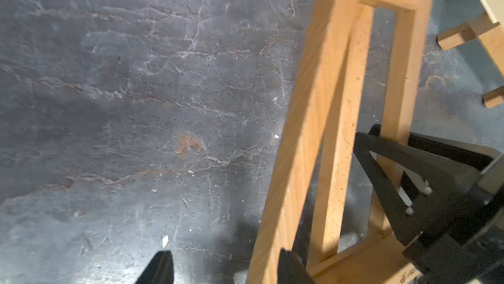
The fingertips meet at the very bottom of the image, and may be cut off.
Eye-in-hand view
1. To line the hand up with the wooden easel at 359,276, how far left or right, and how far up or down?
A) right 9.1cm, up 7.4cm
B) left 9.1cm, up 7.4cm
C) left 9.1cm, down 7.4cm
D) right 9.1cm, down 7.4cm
D)
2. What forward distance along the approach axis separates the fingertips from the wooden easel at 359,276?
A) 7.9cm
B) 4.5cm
B)
